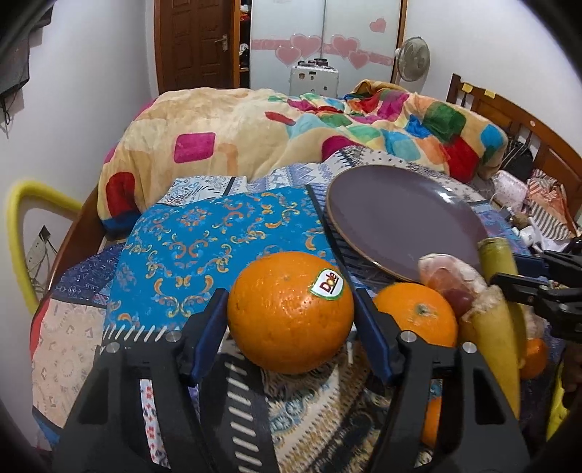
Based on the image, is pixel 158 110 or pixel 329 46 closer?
pixel 158 110

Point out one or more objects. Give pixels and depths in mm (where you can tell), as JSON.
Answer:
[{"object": "Dole sticker", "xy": [328, 285], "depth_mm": 97}, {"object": "patchwork cloth", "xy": [204, 240], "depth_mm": 195}, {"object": "yellow foam tube", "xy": [13, 233]}, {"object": "colourful quilt", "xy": [291, 135]}]

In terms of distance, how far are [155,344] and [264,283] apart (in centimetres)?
5.4

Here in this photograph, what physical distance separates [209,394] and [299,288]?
0.298ft

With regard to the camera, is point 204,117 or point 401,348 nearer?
point 401,348

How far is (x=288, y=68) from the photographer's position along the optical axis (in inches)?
60.20

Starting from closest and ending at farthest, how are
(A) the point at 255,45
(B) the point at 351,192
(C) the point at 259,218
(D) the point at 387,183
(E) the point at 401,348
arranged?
(E) the point at 401,348, (C) the point at 259,218, (B) the point at 351,192, (D) the point at 387,183, (A) the point at 255,45

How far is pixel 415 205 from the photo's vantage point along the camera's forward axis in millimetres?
241

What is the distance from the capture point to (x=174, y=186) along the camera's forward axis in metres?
0.342

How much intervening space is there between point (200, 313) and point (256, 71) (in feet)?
6.619

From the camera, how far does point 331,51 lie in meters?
1.442

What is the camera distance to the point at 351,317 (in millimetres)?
99

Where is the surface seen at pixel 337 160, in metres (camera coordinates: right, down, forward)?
(0.082, -0.135, 0.385)

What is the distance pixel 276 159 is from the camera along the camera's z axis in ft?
1.360

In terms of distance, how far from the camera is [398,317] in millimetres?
102

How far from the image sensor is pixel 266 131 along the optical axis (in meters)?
0.449

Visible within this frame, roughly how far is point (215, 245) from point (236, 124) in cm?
37.6

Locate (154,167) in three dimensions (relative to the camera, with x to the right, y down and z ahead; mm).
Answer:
(-308, -152, 418)
